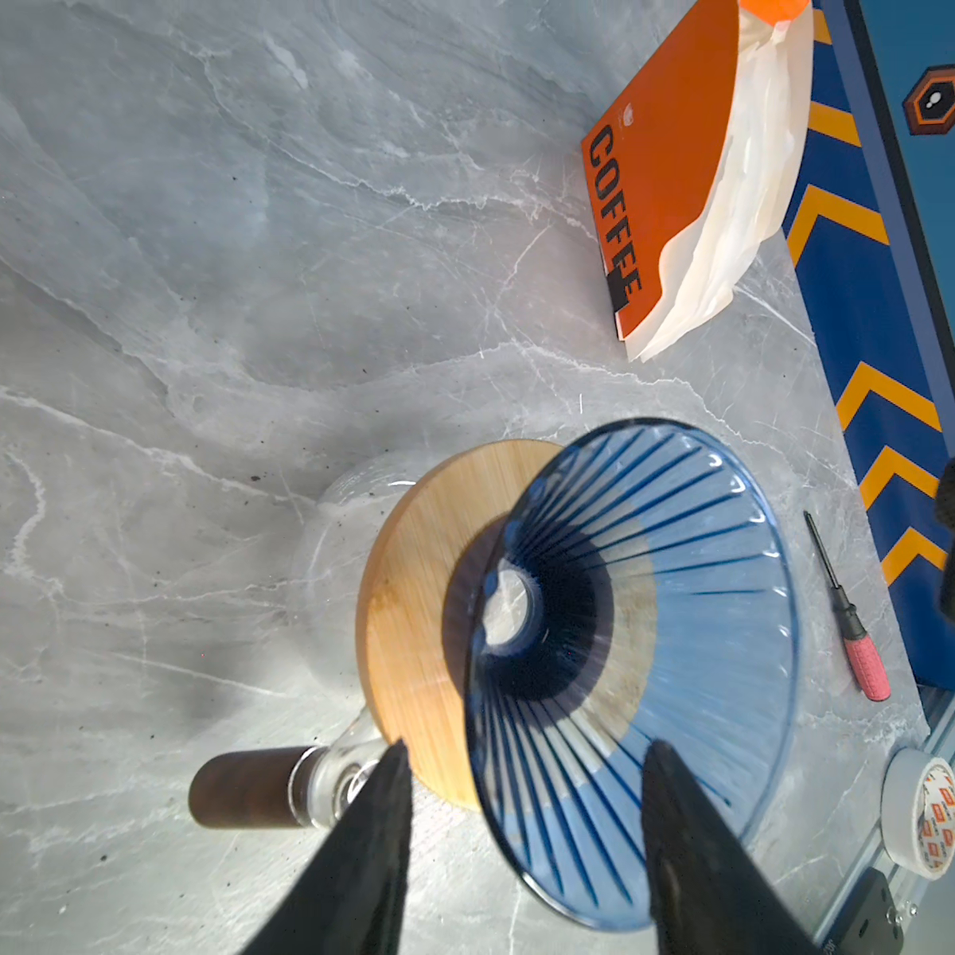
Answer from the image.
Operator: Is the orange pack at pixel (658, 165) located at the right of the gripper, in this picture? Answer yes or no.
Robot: Yes.
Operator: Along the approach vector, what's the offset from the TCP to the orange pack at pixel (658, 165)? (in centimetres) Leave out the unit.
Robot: 27.3
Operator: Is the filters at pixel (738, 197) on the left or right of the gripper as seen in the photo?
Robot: right
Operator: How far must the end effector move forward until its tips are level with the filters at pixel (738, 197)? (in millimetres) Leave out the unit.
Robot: 236
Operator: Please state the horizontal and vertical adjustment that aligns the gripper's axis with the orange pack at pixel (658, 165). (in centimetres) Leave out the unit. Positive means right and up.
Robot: (7.5, 9.4)
